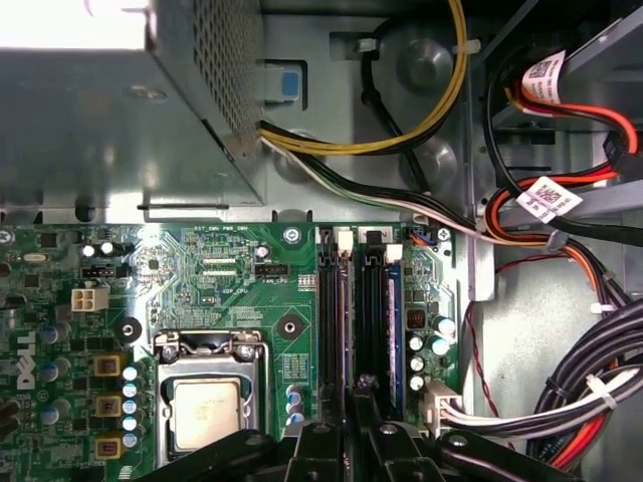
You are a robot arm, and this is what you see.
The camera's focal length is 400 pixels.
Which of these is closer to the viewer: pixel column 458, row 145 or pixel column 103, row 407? pixel column 103, row 407
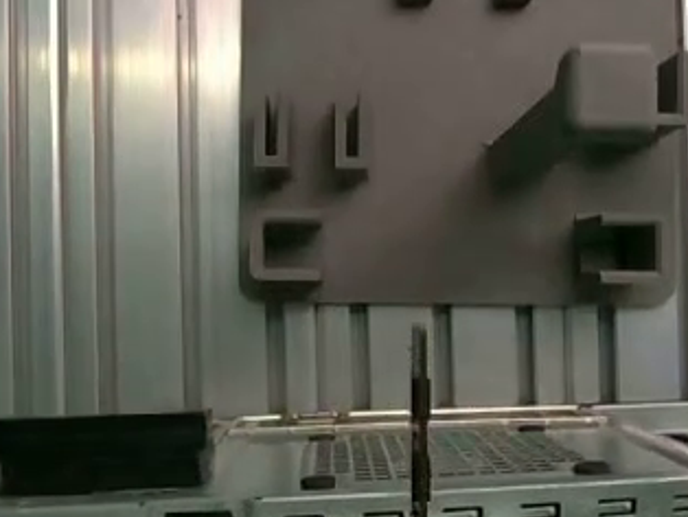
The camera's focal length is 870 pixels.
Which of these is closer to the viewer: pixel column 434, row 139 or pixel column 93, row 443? pixel column 93, row 443
